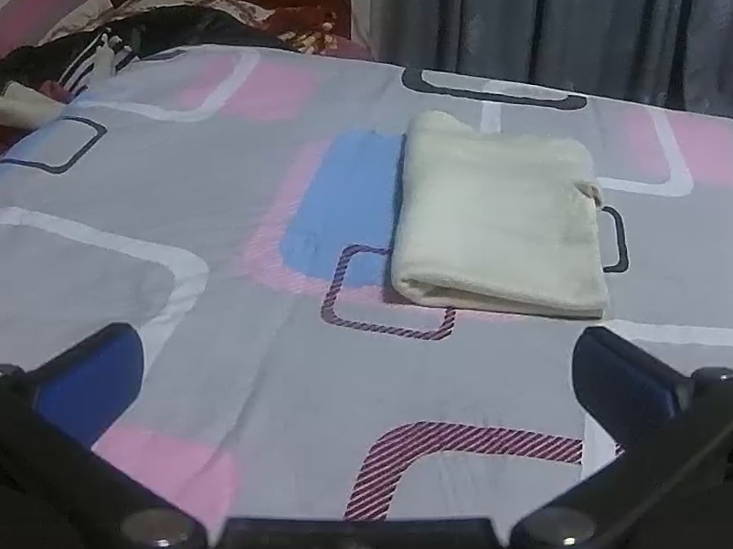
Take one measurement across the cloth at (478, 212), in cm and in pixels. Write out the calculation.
Physical span ≈ 19.5 cm
Endpoints: (398, 205), (599, 225)
Apparent span = √((599 - 398)² + (225 - 205)²) = 202 px
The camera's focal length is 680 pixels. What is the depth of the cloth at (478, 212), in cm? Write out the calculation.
Distance = focal length · physical span / apparent span = 680 · 19.5 / 202 = 65.6 cm
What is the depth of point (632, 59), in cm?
166.2
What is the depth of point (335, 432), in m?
0.458
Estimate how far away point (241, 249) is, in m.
0.622
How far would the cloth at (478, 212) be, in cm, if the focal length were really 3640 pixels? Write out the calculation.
Distance = focal length · physical span / apparent span = 3640 · 19.5 / 202 = 351.4 cm
